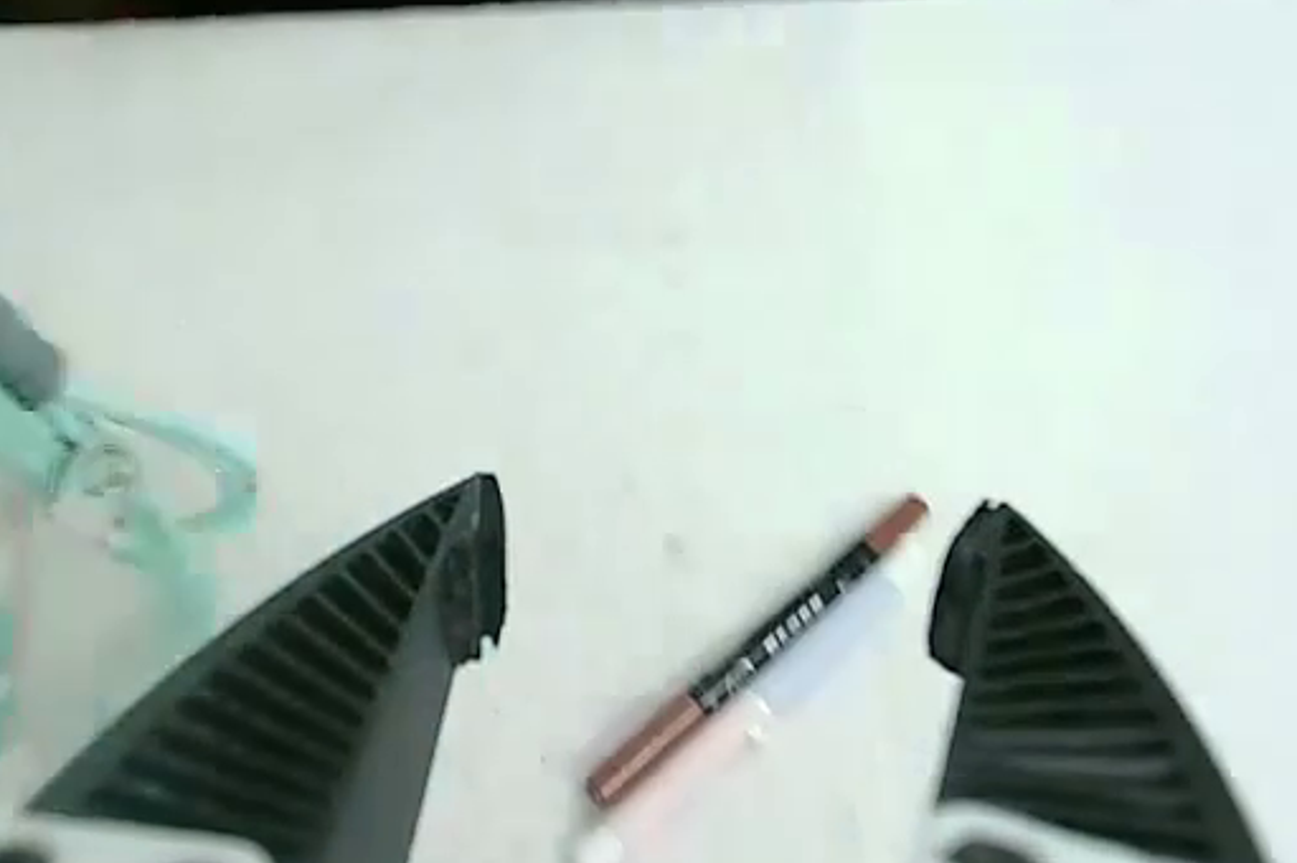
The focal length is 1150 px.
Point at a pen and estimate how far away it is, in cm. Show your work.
Position in the image: (678, 722)
Opposite edges: (592, 798), (921, 500)
Size in the image = √((921 - 592)² + (798 - 500)²) = 444 px
True size ≈ 15.0 cm
Distance = focal length × true size / size in the image = 1150 × 15.0 / 444 = 38.9 cm
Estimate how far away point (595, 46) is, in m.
0.509
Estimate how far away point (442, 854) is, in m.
0.368
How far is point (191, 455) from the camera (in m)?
0.428
